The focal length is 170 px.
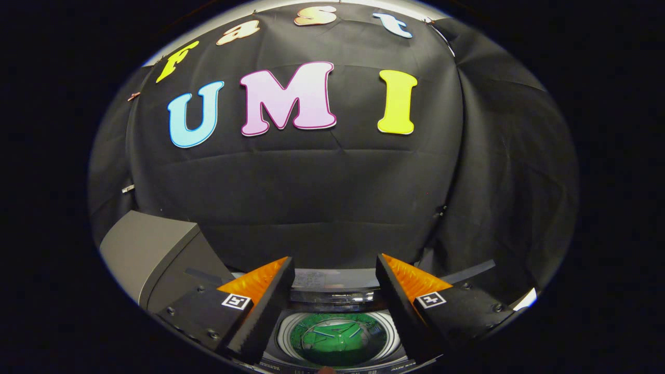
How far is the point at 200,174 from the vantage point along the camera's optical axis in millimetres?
579

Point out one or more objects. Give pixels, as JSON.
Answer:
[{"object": "grey box-like cabinet", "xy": [145, 249]}]

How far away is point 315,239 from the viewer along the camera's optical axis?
0.750m

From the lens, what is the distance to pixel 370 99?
51.6cm

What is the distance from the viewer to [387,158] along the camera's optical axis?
621 mm

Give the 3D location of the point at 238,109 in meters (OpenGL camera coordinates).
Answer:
(-0.365, 0.366, -0.492)

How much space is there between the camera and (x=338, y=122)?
1.811ft

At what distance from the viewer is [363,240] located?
771 mm

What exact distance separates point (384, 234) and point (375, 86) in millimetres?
729

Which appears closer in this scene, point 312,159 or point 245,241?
point 312,159

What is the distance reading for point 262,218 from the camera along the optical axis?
0.692 m

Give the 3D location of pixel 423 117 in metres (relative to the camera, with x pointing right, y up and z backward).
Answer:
(0.351, 0.353, -0.548)

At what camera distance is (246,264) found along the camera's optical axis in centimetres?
80.2

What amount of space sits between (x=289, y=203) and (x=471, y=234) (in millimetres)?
832

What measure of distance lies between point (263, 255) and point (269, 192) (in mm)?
414

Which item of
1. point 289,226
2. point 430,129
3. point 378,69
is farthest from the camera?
point 289,226

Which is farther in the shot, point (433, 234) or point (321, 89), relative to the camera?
point (433, 234)

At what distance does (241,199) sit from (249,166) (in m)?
0.173
